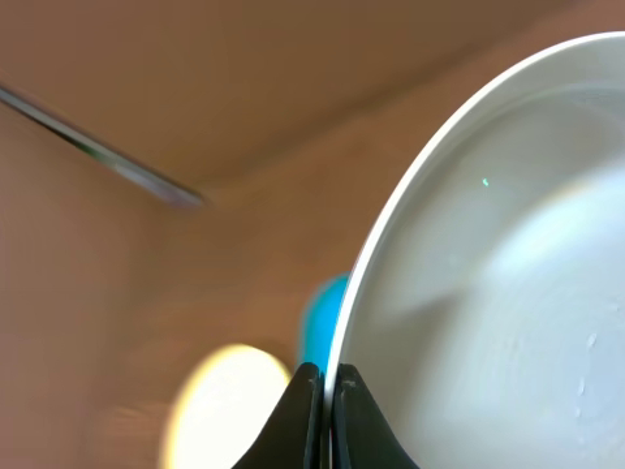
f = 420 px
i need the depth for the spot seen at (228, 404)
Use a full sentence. From where the picture was taken, the spot seen at (228, 404) is about 48.4 cm away.
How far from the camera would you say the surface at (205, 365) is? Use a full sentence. The distance from the camera to the surface at (205, 365) is 51.3 cm.
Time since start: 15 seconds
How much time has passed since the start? 15 seconds have passed since the start.
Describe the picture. A black gripper is at the rim of a pale, round dish, with blurry blue and pale yellow objects on a brown surface behind it.
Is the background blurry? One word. Yes
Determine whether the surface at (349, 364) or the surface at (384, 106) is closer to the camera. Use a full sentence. When the surface at (349, 364) and the surface at (384, 106) are compared by distance to the camera, the closer is the surface at (349, 364).
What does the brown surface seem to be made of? It seems to be made of wood.
